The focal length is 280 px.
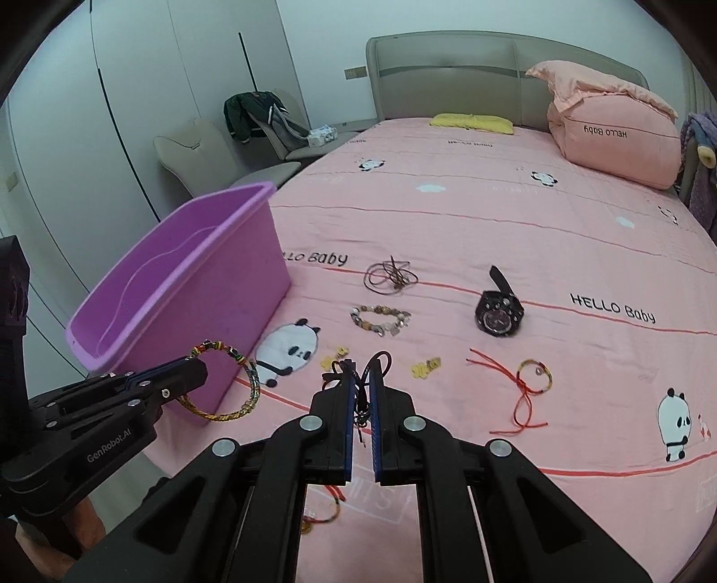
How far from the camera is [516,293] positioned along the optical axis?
0.373 metres

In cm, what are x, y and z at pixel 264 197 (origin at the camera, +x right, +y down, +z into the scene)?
(-13.0, -14.7, 33.8)

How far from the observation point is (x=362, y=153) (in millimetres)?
995

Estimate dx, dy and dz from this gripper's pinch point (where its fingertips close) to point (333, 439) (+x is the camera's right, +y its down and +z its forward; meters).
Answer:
(-0.009, 0.002, -0.057)

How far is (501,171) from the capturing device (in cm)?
71.3

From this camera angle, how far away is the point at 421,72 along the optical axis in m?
1.173

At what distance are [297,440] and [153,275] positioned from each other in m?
0.490

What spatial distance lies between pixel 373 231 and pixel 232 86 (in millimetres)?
1575

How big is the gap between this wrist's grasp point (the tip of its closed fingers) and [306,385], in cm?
22.1

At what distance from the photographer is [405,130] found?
1.212m

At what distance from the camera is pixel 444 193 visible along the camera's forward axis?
644 mm

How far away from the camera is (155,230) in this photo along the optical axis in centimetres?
38.4

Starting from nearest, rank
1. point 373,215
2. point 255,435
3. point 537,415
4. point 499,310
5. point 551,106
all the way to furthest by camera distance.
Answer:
point 537,415 → point 255,435 → point 499,310 → point 373,215 → point 551,106

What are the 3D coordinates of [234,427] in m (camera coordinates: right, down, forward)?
(-0.160, 0.154, 0.300)

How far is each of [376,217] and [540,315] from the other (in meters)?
0.403

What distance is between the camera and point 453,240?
49.2 cm

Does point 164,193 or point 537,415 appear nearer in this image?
point 537,415

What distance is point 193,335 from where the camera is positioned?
272 millimetres

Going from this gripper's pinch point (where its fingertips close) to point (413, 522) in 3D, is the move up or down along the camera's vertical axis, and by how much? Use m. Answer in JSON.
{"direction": "down", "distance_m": 0.167}

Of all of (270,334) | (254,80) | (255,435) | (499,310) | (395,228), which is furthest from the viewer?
(254,80)

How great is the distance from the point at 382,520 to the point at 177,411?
0.261 meters

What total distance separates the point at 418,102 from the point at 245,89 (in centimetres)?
111.0

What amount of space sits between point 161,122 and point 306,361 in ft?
4.757

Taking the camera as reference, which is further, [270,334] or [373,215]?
[373,215]

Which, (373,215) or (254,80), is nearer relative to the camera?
(373,215)

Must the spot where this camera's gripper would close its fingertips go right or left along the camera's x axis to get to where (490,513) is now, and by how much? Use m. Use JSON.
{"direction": "right", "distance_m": 0.031}

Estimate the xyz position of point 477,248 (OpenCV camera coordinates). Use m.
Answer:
(0.213, -0.105, 0.465)
